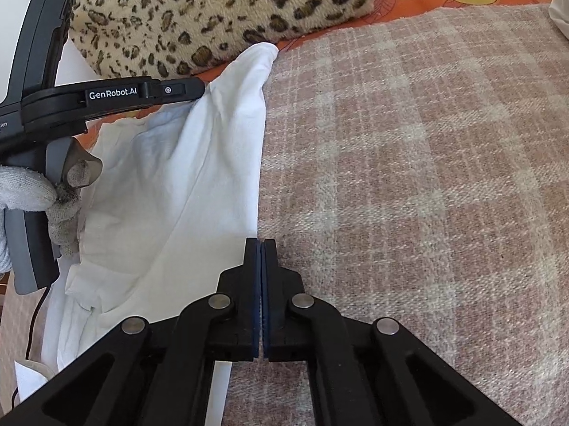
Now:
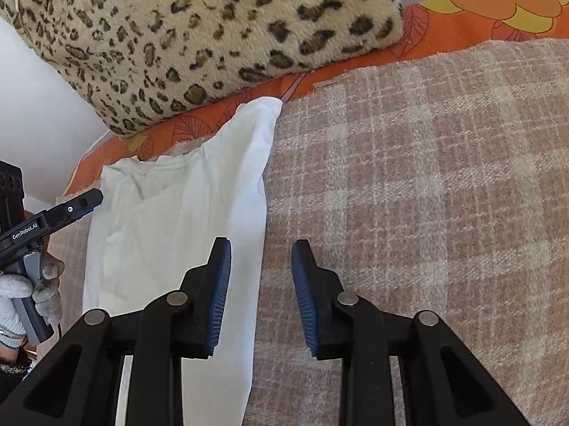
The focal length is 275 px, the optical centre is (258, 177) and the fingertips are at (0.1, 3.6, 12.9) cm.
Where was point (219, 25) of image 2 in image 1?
out of view
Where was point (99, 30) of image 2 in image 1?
out of view
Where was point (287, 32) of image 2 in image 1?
[285, 1]
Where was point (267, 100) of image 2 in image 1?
[265, 44]
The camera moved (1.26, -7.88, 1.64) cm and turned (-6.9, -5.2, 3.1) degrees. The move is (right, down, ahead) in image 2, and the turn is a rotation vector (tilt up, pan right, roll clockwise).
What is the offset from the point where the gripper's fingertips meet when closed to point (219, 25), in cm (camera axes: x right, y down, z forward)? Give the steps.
Match in image 1: out of view, so can't triangulate
Depth ≈ 17.2 cm
Right of the camera ≈ -2.8 cm
Down from the camera ≈ -10.8 cm
Offset = (right, down, depth) − fingertips = (-2.8, -10.8, 17.2) − (0.1, 3.6, 12.9) = (-2.9, -14.4, 4.3) cm
If I closed now, would that point be between the fingertips? no
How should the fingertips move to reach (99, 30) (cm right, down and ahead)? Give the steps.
Match in image 1: out of view, so can't triangulate
Depth ≈ 19.9 cm
Right of the camera ≈ -14.9 cm
Down from the camera ≈ -13.9 cm
Offset = (right, down, depth) − fingertips = (-14.9, -13.9, 19.9) − (0.1, 3.6, 12.9) = (-15.0, -17.5, 7.0) cm
If I closed now, would that point be between the fingertips? no
